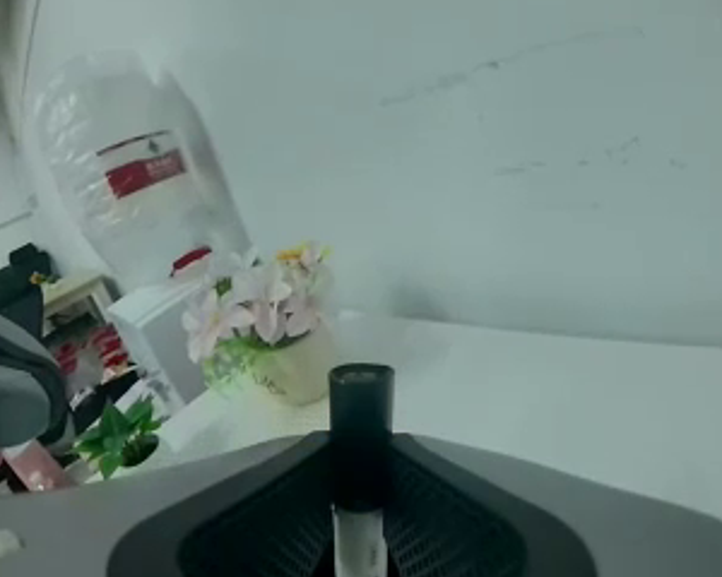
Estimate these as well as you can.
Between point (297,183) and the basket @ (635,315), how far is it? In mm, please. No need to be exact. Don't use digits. No basket in this image
Depth ordering question: point (552,22) in front of point (116,417) relative to the camera? Write 1 for yes and 0 for no. 1
Find how much deeper point (119,455) is than the marker @ (359,549) in this image. In mm, please. No need to be exact. Don't use digits. One hundred ninety millimetres
